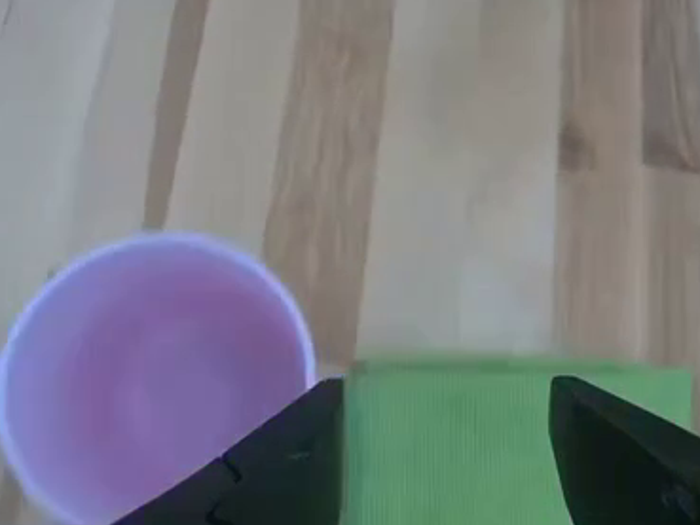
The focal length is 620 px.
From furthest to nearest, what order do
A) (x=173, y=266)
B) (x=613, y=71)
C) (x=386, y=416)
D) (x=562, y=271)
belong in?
(x=613, y=71) → (x=562, y=271) → (x=386, y=416) → (x=173, y=266)

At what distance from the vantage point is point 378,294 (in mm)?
279

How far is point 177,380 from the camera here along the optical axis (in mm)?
263

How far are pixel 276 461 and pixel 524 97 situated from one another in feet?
0.914

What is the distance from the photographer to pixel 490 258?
287mm

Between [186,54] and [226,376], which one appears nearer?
[226,376]

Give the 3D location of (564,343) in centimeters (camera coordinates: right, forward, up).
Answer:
(9.9, 27.7, -3.8)

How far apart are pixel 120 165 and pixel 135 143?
0.042 ft

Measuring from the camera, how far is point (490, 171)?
299 millimetres

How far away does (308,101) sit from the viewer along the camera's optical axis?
30.4 centimetres

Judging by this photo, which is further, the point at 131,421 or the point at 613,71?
the point at 613,71

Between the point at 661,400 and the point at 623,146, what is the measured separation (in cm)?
13.0

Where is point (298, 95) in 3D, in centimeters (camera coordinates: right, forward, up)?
(-2.4, 30.4, 8.0)

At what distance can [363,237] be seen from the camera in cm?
28.6

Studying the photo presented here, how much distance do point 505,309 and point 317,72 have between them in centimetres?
14.6

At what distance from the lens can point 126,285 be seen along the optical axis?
0.210 meters

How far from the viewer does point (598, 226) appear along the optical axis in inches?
11.58

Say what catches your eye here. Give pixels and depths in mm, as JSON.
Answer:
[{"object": "folded green cloth", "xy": [473, 489], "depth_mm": 243}, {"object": "pink mug", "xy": [150, 376], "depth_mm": 262}]
